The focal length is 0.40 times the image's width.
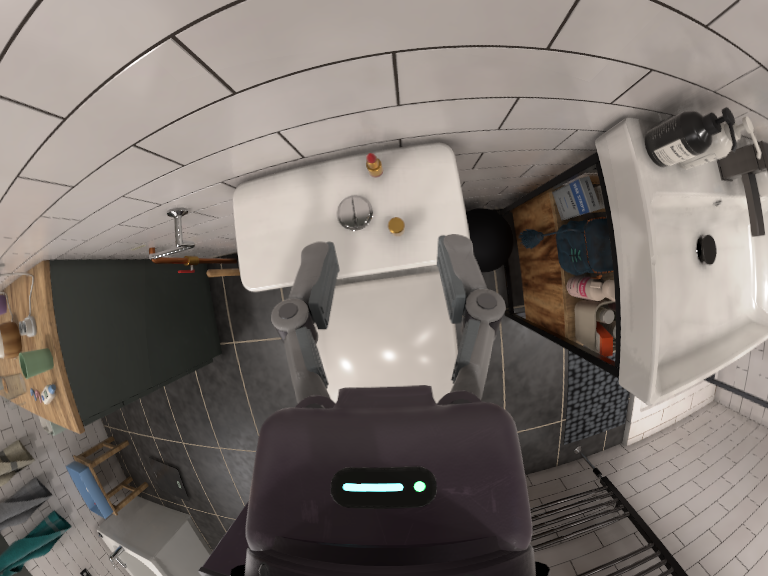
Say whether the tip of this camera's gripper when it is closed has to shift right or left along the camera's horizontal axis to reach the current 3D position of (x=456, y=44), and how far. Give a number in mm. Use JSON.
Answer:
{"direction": "right", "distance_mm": 61}

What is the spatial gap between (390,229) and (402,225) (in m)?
0.016

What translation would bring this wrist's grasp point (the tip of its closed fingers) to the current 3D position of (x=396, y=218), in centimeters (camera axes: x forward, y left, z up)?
(26.9, -1.5, 8.2)

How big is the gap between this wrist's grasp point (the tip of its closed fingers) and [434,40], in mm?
215

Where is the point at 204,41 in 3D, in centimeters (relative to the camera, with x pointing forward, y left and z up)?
(14.1, 13.0, 17.8)

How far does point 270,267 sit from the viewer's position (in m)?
0.453

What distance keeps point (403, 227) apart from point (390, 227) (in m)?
0.017

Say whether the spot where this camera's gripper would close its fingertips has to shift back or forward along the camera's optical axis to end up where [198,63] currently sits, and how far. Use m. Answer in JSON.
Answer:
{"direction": "forward", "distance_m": 0.042}

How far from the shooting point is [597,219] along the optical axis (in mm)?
514

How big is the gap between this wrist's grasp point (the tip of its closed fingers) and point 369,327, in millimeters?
653

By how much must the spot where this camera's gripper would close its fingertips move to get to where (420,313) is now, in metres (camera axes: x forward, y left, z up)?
(0.630, -0.089, -0.072)

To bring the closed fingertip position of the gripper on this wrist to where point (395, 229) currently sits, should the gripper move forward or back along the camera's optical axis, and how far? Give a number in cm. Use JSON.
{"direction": "forward", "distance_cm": 27.0}

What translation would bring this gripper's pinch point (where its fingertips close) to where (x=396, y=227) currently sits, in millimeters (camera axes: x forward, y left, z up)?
(270, -15, 70)

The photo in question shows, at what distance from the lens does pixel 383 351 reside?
2.509 feet

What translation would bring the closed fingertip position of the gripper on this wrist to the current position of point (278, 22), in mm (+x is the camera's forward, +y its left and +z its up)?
(27, 75, 178)

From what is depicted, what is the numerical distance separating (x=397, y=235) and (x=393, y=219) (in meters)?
0.033

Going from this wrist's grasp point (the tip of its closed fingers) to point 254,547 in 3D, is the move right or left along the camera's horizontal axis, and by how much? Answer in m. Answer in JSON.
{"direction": "left", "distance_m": 0.026}

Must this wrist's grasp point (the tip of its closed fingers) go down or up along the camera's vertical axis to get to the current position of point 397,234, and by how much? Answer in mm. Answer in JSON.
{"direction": "up", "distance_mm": 63}

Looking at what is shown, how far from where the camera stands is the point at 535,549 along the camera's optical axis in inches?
27.28

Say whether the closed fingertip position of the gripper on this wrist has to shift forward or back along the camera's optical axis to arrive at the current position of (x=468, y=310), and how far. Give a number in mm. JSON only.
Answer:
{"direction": "back", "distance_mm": 28}
